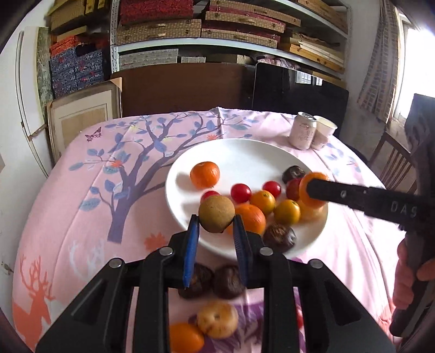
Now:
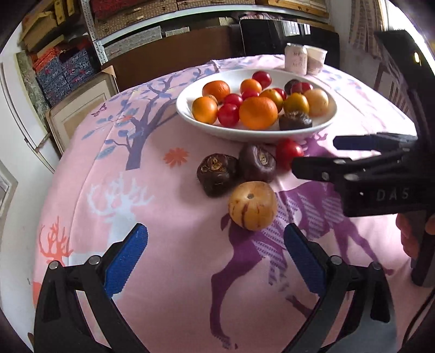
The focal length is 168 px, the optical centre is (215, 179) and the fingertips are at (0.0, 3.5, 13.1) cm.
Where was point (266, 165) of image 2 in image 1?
[236, 286]
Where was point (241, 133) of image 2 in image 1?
[220, 254]
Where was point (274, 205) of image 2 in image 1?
[234, 325]
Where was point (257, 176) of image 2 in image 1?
[226, 295]
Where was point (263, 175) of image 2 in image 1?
[232, 294]
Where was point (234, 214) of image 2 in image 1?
[200, 327]
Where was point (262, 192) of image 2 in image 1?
[226, 315]
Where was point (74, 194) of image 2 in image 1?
[57, 240]
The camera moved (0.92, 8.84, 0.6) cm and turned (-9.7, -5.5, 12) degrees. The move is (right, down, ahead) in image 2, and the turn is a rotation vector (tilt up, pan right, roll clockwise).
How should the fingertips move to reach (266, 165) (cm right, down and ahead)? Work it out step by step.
In image 1: (236, 286)
Lens distortion: too large to triangulate
Estimated depth ~ 15.1 cm
Right of the camera = (x - centre x) * depth / focal length = (266 - 215) * 15.1 / 168 = 4.6 cm
Down from the camera = (y - centre y) * depth / focal length = (165 - 179) * 15.1 / 168 = -1.3 cm
Offset = (right, down, depth) - fingertips = (4.6, -1.3, 15.1) - (0.0, 3.5, 13.1) = (4.6, -4.8, 2.0) cm
Between the fingers? no
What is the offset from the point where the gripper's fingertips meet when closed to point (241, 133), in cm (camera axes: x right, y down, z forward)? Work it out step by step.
In image 1: (220, 254)
Lens distortion: too large to triangulate
Estimated depth ~ 15.7 cm
Right of the camera ~ 2.6 cm
Down from the camera ~ -4.4 cm
Offset = (right, down, depth) - fingertips = (2.6, -4.4, 15.7) - (0.0, 3.5, 13.1) = (2.6, -7.9, 2.6) cm
Between the fingers? no
